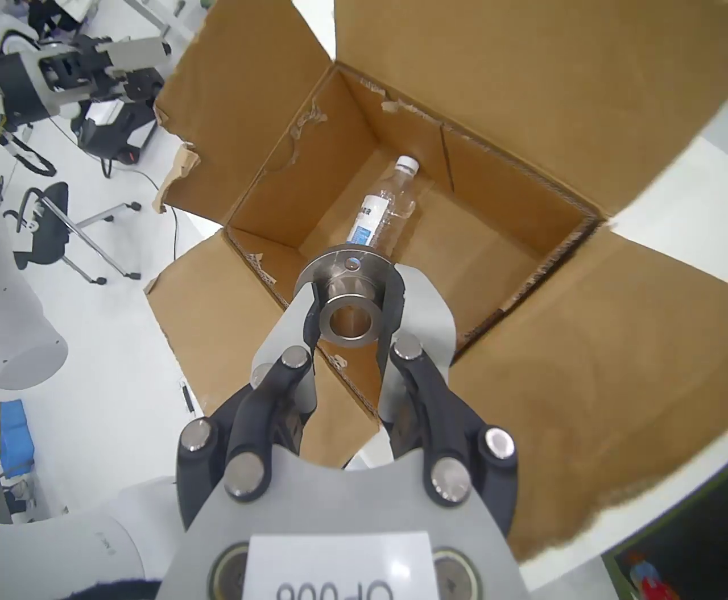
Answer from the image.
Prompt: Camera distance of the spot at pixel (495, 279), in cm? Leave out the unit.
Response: 34.6

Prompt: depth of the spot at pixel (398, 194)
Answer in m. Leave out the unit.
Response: 0.376

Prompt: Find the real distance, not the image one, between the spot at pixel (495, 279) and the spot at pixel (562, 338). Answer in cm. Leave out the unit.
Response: 18.2

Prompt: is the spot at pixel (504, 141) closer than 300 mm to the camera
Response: Yes.

